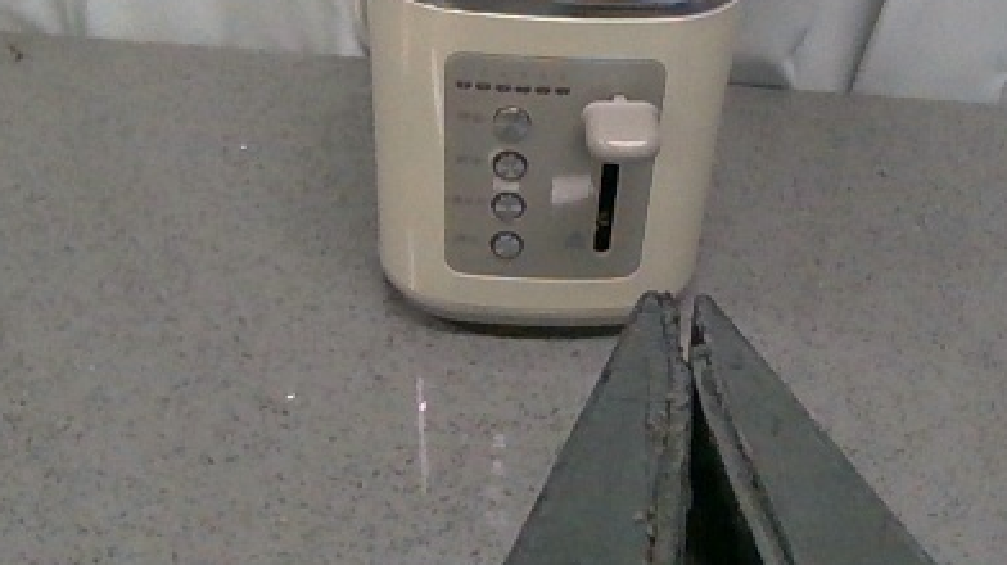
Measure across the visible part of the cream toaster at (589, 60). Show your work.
True size ≈ 14.2 cm
Opposite edges: (371, 60), (728, 60)
Size in the image = 728 - 371 = 357 px
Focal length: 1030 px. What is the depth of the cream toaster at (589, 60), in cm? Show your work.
Distance = focal length · true size / size in the image = 1030 · 14.2 / 357 = 41.0 cm
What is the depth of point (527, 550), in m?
0.066
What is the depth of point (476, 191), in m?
0.419
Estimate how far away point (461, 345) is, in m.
0.474
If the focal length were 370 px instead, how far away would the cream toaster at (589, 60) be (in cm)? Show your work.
Distance = focal length · true size / size in the image = 370 · 14.2 / 357 = 14.7 cm
